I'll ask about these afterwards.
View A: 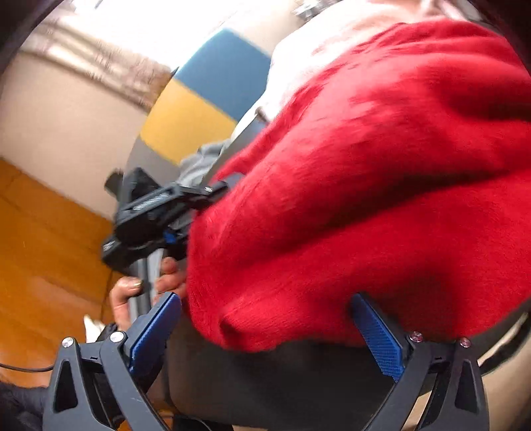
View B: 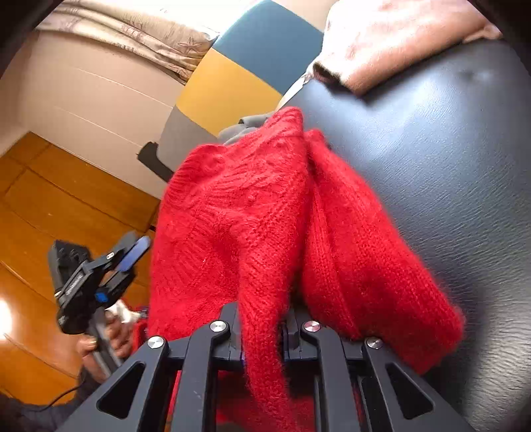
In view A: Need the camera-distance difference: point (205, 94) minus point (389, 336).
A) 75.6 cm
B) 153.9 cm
A
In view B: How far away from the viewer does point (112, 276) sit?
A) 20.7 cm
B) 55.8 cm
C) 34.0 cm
A
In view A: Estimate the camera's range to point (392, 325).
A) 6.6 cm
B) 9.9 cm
A
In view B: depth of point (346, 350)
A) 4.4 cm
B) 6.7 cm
B
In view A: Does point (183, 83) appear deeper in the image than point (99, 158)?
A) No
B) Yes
A
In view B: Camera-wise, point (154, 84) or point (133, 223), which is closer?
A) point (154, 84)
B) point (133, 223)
A
